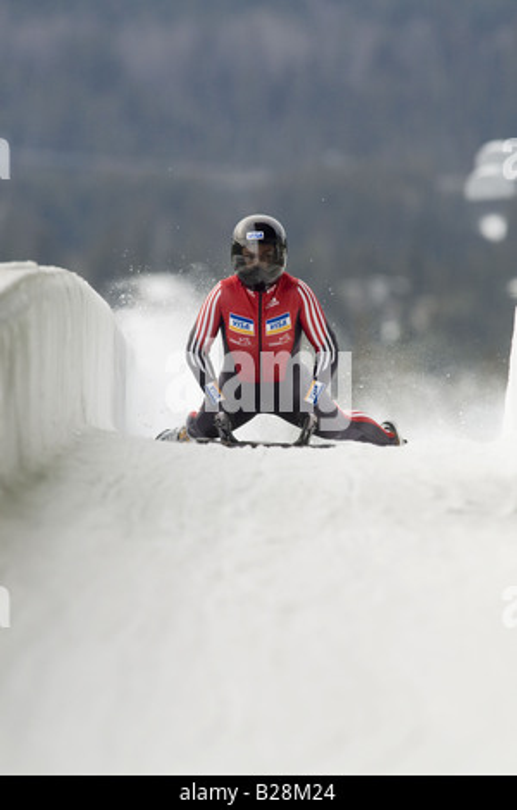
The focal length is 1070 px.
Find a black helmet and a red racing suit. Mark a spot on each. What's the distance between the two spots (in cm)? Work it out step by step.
Black helmet: at (257, 252), depth ≈ 414.4 cm
Red racing suit: at (269, 355), depth ≈ 435.4 cm
Gap across the image ≈ 39.4 cm
Depth gap = 435.4 − 414.4 = 21.0 cm
Distance = √(gap across the image² + depth gap²) = √(39.4² + 21.0²) = 44.6 cm
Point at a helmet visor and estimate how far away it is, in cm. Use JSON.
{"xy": [259, 262], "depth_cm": 416.0}
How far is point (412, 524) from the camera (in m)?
2.43
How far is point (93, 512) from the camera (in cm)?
243.6
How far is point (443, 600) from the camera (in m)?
2.31
